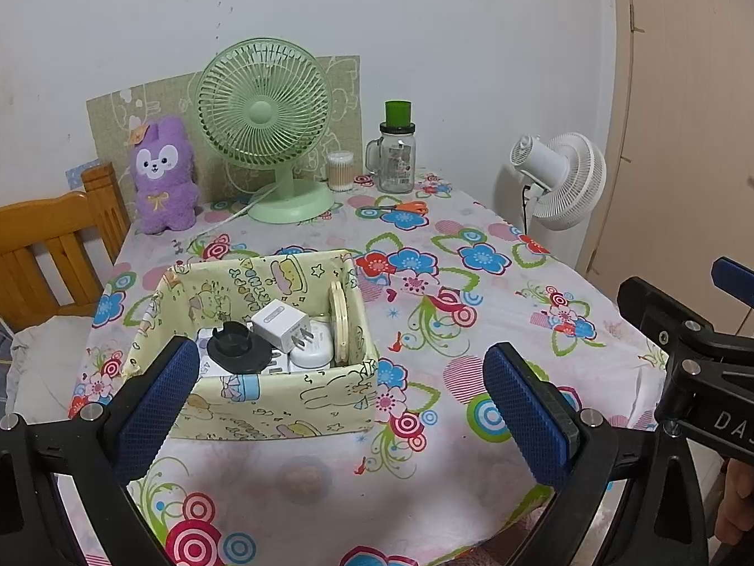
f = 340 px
**Question:** If a visual-servo error is the purple plush at (x=163, y=175)'s pixel position minus the white round gadget at (x=311, y=347)'s, does the x part of that error point left or right?
**Answer:** left

**Question:** To make 'the white charger plug at (x=279, y=323) is ___ the camera than the purple plush at (x=163, y=175)' false, which would you put in the blank, farther from or closer to?
**Answer:** farther from

**Question:** If a crop box centered on the purple plush at (x=163, y=175) were slid until it was centered on the cream disc at (x=338, y=323), would it slide left or right?
**Answer:** right

